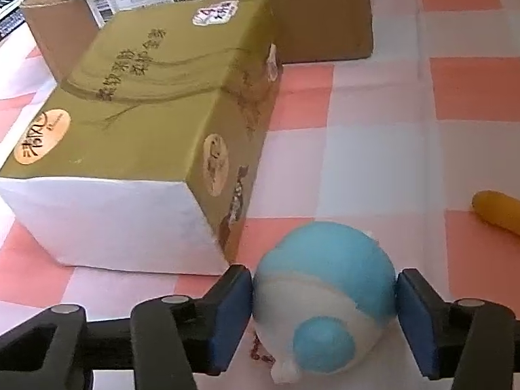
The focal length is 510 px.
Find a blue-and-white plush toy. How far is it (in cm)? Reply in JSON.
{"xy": [326, 286], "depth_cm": 12.4}
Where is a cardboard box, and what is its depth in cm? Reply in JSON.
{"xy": [133, 170], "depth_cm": 16.7}
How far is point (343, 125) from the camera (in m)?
0.256
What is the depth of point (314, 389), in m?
0.162
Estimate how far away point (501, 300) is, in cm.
17.6
